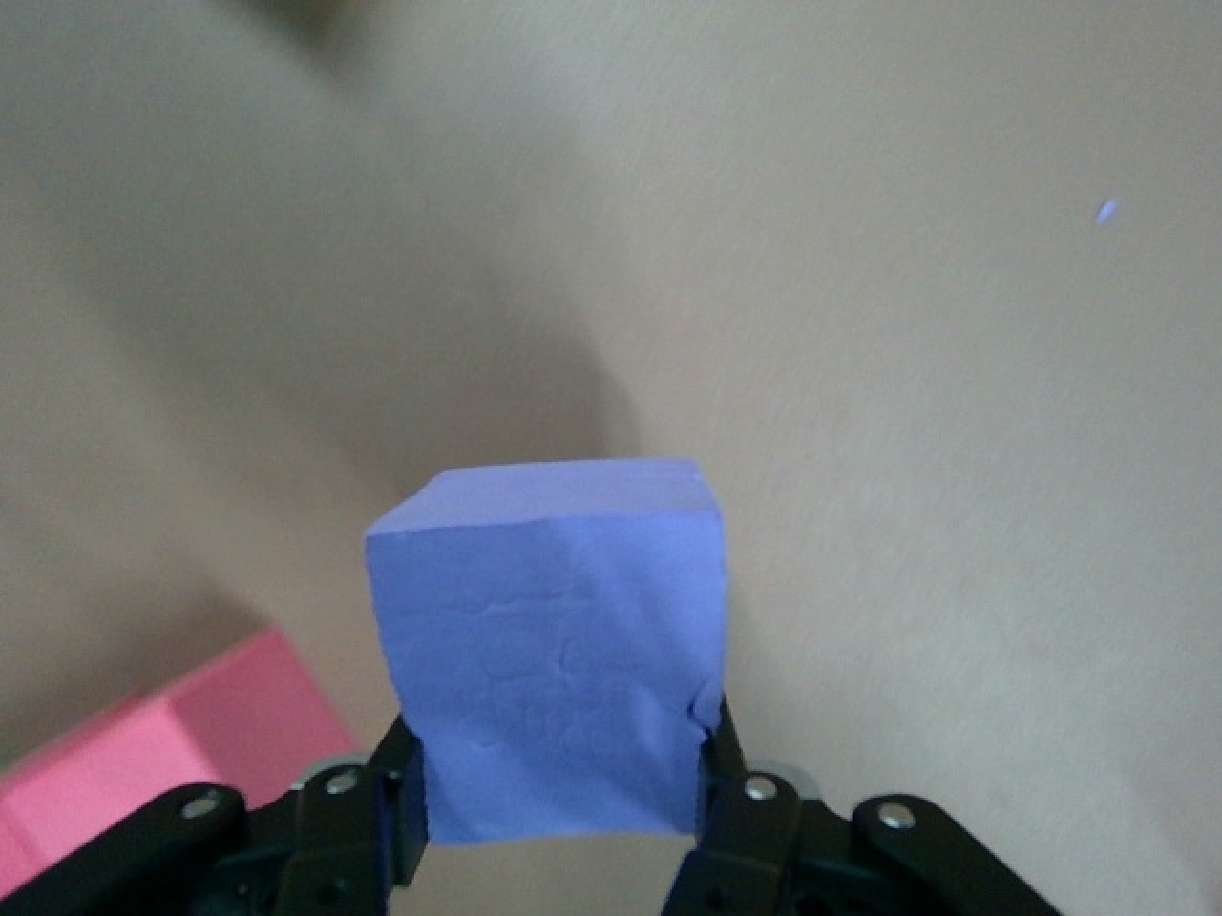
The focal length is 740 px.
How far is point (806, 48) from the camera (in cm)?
21.4
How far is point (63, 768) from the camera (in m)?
0.20
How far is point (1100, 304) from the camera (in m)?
0.22
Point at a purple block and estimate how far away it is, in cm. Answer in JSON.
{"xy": [548, 596], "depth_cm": 12.1}
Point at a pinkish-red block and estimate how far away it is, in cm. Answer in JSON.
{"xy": [243, 724], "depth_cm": 21.7}
